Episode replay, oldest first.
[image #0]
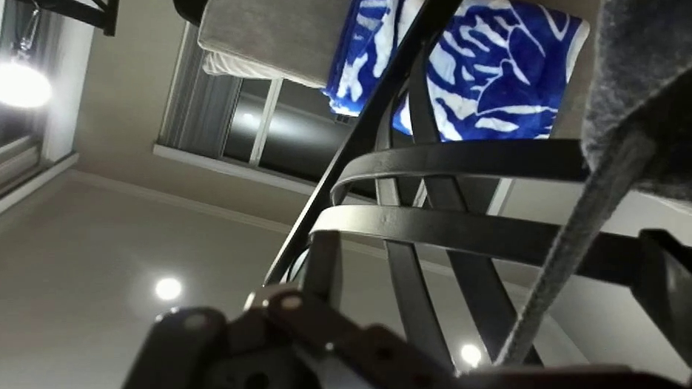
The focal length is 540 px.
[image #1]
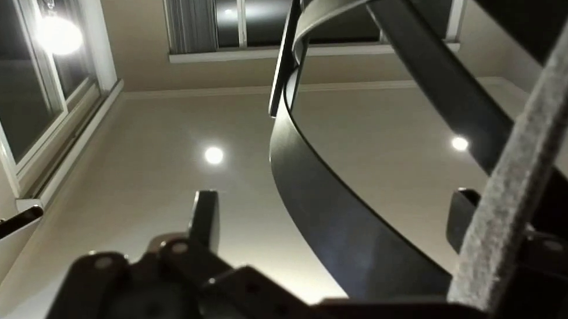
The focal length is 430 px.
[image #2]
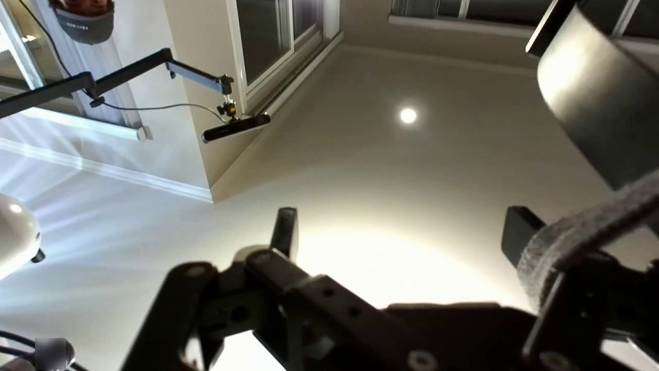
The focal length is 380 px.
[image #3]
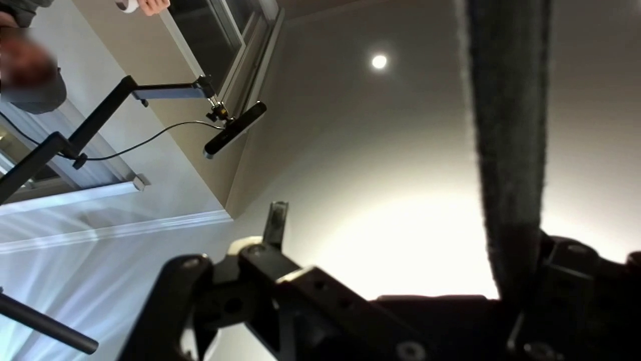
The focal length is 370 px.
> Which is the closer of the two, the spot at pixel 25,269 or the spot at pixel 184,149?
the spot at pixel 184,149
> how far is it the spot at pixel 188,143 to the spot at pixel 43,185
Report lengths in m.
about 1.03 m
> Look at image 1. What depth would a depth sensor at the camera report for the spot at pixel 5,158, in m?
about 2.24 m
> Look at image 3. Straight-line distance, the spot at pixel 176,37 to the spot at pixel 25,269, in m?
about 1.84 m
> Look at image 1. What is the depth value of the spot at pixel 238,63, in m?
about 4.45 m
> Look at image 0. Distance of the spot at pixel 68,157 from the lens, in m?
about 4.08 m
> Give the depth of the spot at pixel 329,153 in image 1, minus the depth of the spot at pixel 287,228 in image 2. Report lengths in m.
3.35 m
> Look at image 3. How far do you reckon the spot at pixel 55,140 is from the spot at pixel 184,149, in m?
about 1.34 m
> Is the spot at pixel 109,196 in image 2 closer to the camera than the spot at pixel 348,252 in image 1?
no
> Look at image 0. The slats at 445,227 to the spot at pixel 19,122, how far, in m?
about 4.04 m
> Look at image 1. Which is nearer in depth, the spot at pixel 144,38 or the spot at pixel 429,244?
the spot at pixel 429,244
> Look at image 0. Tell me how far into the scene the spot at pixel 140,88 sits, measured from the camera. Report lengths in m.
about 4.18 m
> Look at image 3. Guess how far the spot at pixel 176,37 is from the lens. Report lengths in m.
about 2.10 m
